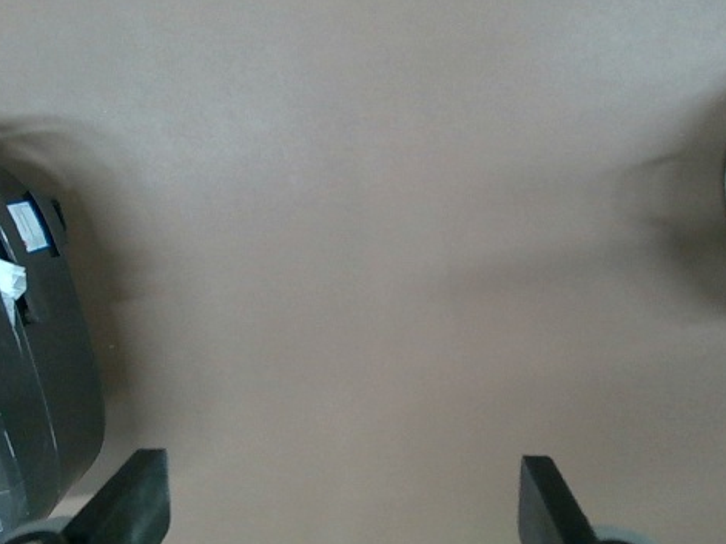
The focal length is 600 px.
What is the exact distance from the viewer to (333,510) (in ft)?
2.253

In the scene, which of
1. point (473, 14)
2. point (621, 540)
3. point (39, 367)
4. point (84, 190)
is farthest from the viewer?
point (84, 190)

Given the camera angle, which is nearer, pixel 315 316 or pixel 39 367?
pixel 39 367

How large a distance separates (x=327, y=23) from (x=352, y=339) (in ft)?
1.052

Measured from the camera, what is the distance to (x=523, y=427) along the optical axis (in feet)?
2.169

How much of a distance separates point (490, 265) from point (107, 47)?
1.442ft

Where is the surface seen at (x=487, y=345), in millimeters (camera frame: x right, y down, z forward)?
(135, 79, 641)

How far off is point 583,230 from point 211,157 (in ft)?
1.272

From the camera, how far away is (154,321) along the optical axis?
0.641 m

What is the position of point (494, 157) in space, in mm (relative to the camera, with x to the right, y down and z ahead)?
(133, -116, 599)

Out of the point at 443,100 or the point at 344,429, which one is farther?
the point at 344,429

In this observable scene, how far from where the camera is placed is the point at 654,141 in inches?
23.32

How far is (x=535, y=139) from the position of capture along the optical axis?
0.594 m

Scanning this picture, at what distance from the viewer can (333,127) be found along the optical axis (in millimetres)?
595

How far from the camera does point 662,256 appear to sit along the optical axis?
617 mm

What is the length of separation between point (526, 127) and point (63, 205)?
47.6 centimetres

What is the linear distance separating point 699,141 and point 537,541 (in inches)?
22.84

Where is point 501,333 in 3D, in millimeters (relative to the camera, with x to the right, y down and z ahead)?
(149, 66, 638)

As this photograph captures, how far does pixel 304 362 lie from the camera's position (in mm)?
649

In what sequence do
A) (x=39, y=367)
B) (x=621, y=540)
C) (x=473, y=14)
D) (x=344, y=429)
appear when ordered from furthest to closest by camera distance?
(x=344, y=429) → (x=473, y=14) → (x=39, y=367) → (x=621, y=540)

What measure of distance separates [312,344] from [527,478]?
51.1 centimetres

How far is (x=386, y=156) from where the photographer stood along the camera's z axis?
60.0 cm

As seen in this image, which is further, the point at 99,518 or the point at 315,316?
the point at 315,316
